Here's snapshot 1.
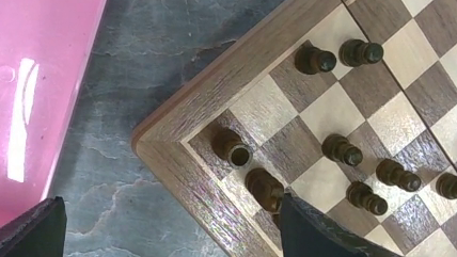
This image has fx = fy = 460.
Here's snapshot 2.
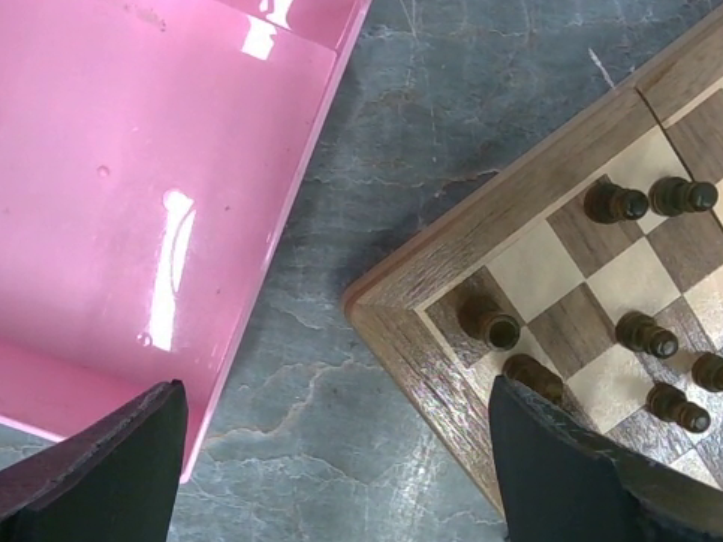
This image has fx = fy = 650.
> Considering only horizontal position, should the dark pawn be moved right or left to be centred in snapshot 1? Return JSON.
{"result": "left"}
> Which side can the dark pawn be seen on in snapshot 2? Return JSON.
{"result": "right"}
